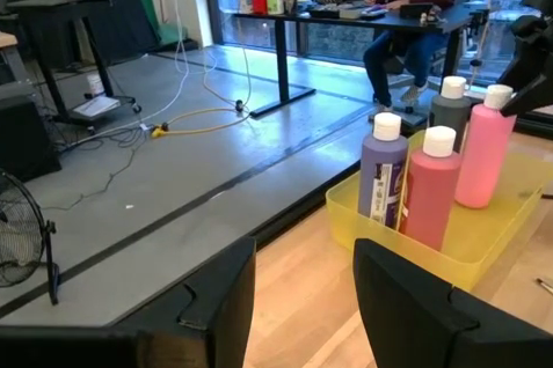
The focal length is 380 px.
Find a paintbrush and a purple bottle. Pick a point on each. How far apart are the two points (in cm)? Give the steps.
Paintbrush: at (545, 285), depth ≈ 39.7 cm
Purple bottle: at (385, 145), depth ≈ 39.9 cm
Difference across the image ≈ 22.8 cm
Depth difference = 39.9 - 39.7 = 0.2 cm
Distance = √(difference across the image² + depth difference²) = √(22.8² + 0.2²) = 22.8 cm
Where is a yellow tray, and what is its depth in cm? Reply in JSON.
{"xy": [482, 229], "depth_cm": 48.1}
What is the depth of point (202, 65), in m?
4.470
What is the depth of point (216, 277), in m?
0.078
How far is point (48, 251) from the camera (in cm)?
150.0
